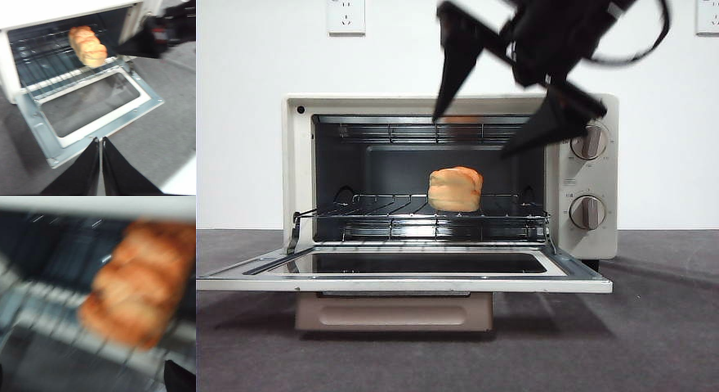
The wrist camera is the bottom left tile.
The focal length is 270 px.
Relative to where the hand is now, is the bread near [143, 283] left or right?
Right.
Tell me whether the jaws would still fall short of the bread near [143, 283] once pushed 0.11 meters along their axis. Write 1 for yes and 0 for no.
0
